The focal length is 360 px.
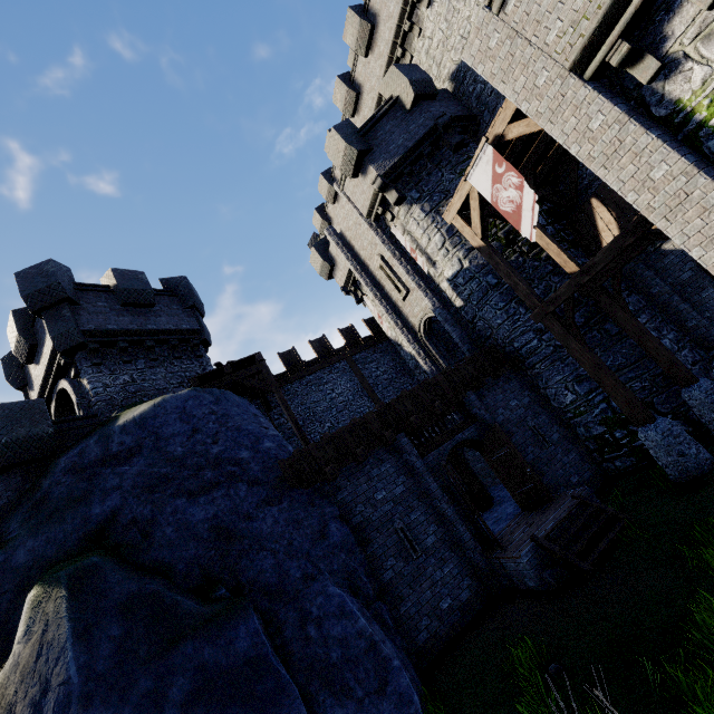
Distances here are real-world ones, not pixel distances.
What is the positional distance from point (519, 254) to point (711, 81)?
24.6 feet

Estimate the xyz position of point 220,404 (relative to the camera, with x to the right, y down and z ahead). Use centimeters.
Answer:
(-426, 148, 1112)

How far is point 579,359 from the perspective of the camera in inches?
390

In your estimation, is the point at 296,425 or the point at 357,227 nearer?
the point at 296,425

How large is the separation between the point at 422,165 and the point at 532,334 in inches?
330

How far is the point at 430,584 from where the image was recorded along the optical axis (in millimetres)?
9125

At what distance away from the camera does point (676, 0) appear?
5750 millimetres

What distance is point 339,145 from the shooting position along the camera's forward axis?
15625 mm

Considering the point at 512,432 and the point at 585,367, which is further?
the point at 512,432

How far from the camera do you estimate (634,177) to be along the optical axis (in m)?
6.62

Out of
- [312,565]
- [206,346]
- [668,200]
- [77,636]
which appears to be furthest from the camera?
[206,346]

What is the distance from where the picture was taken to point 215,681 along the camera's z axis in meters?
5.51

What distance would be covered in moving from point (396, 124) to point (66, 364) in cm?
1611

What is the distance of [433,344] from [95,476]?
13969mm

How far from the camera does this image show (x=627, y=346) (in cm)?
1164

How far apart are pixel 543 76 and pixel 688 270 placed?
8.55m

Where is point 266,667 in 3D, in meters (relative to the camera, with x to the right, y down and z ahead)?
(-1.50, 5.11, 5.87)

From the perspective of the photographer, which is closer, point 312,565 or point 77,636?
point 77,636

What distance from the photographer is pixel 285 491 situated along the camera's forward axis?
9.19 metres

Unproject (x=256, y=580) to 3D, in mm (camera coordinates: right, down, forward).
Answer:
(-2055, 4552, 7266)

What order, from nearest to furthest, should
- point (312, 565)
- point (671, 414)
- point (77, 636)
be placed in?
point (77, 636), point (312, 565), point (671, 414)

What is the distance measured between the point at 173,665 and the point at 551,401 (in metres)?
12.7

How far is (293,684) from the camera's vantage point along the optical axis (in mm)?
5770
